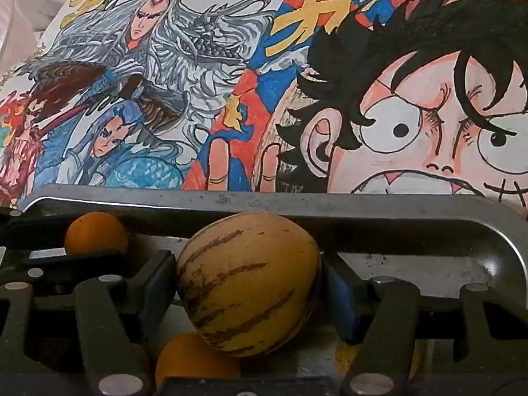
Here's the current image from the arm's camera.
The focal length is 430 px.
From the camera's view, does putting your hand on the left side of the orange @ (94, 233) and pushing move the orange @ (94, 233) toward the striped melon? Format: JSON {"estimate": "yes"}
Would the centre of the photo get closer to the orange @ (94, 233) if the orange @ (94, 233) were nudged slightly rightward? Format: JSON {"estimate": "yes"}
